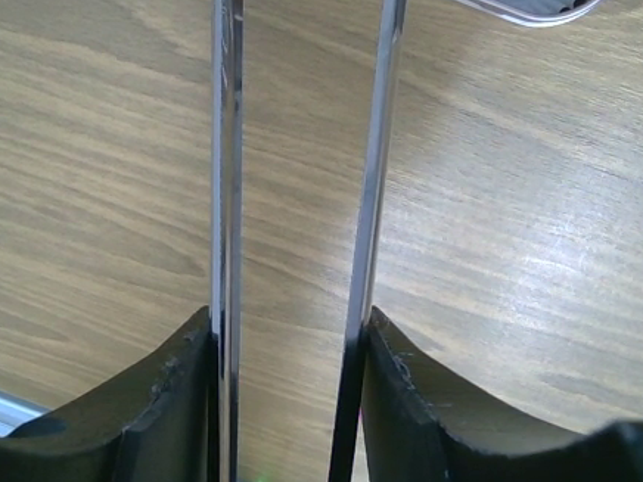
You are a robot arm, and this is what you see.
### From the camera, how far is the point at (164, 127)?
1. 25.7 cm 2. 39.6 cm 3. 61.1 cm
1

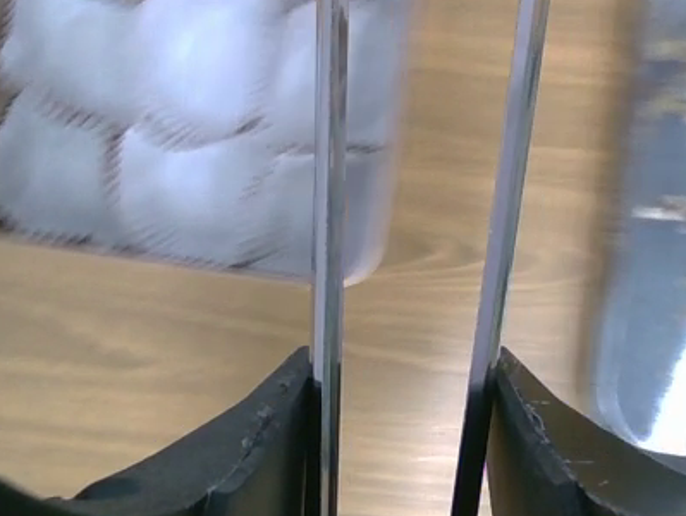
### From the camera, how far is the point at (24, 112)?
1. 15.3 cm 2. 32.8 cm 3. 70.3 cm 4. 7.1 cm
2

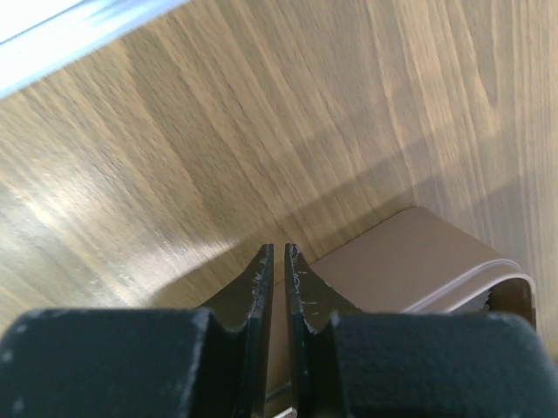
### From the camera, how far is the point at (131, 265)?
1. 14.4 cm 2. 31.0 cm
1

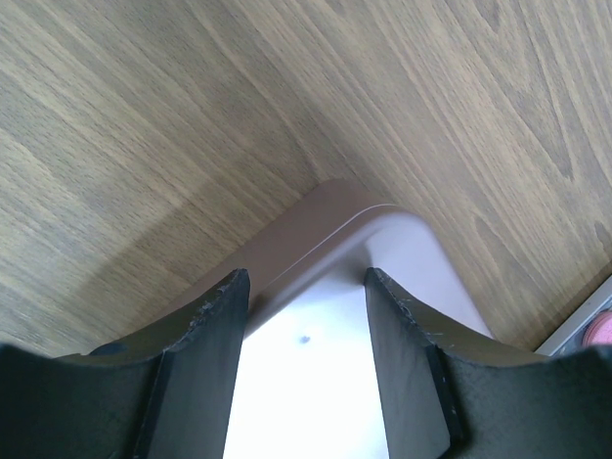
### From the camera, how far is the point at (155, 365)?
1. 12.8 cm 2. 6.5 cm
2

